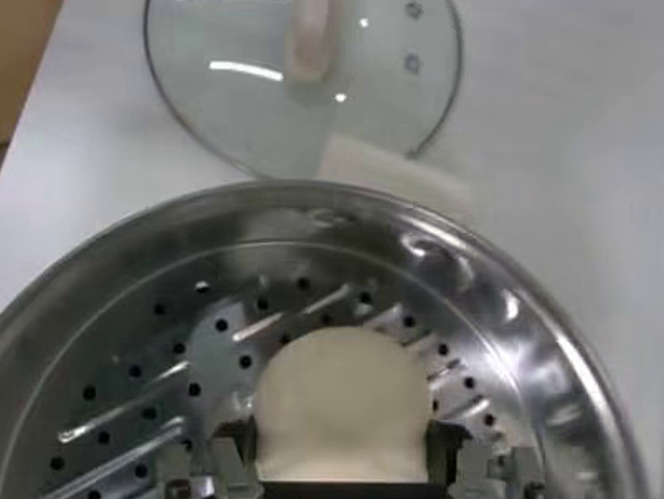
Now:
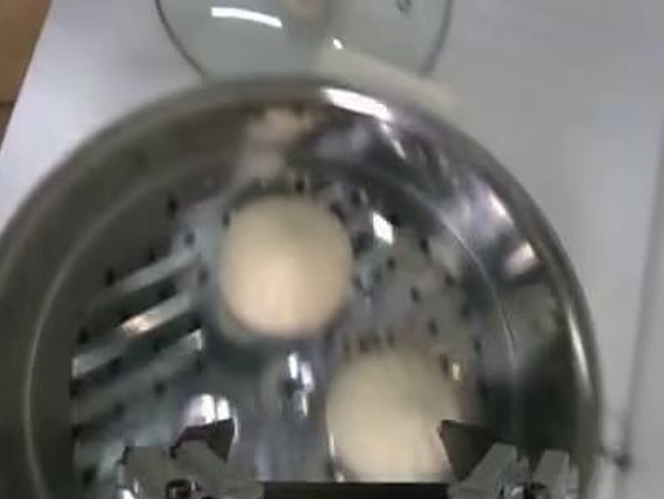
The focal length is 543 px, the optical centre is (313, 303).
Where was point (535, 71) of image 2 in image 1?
[561, 132]
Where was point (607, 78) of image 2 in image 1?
[639, 138]
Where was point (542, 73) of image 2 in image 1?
[569, 134]
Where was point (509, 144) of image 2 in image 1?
[533, 213]
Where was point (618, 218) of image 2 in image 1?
[655, 294]
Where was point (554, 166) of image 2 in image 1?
[583, 236]
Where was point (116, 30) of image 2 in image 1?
[102, 94]
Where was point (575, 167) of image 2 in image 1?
[607, 238]
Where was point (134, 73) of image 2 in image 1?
[121, 141]
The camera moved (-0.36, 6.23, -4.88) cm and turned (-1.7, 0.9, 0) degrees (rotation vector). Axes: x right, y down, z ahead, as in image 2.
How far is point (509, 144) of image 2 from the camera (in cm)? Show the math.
In image 1: (533, 213)
Lens distortion: small
Without the rotation = (533, 213) rotated by (1.7, -0.9, 0) degrees = (524, 197)
Parallax in y = 197 - 144 = 53 px
Pixels from centre = 197 - 303 = -106 px
Depth = (focal length * move down - pixels from centre * move ahead) / parallax = (543 * 6.23 - (-106) * (-4.88)) / 53 = (3382.89 - 517.28) / 53 = 2865.61 / 53 = 54.1 cm
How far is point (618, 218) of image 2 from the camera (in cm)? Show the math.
In image 1: (655, 294)
Lens distortion: small
Without the rotation = (655, 294) rotated by (1.7, -0.9, 0) degrees = (644, 278)
Parallax in y = 278 - 218 = 60 px
Pixels from centre = 278 - 303 = -25 px
Depth = (focal length * move down - pixels from centre * move ahead) / parallax = (543 * 6.23 - (-25) * (-4.88)) / 60 = (3382.89 - 122) / 60 = 3260.89 / 60 = 54.3 cm
